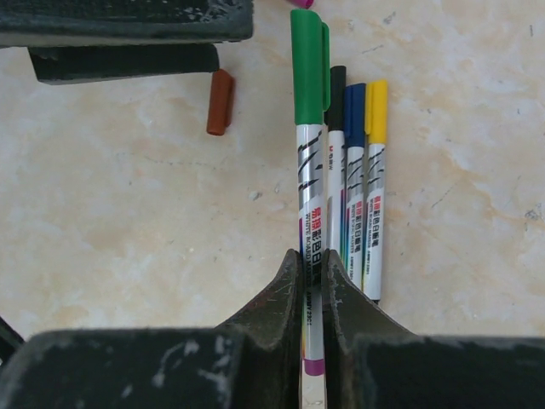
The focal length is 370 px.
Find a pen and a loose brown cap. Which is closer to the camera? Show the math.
Pen: pixel (310, 196), depth ≈ 13.9 cm
Loose brown cap: pixel (220, 102), depth ≈ 23.1 cm
Compare the depths: 13.9 < 23.1
Closer to the camera: pen
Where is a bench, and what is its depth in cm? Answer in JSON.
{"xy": [93, 213], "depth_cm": 23.8}
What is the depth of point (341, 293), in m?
0.10
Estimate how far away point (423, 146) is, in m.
0.23
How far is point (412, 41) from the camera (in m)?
0.24
